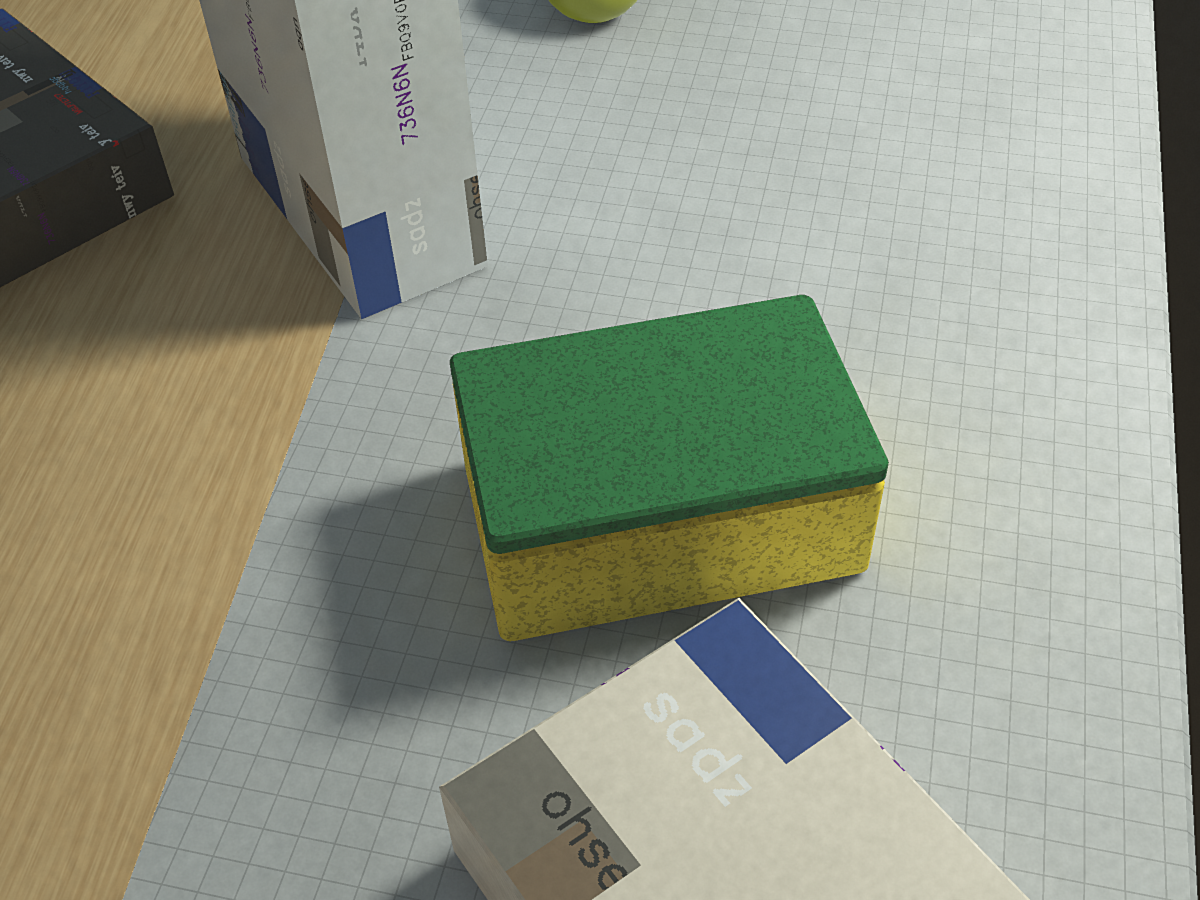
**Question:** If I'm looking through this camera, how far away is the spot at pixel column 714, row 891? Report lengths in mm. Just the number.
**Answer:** 260

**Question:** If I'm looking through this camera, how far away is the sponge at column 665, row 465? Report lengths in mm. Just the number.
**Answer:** 314

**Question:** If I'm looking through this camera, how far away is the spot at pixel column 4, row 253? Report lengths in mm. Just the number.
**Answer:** 413

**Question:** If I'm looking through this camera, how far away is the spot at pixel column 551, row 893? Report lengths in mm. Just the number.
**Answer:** 261

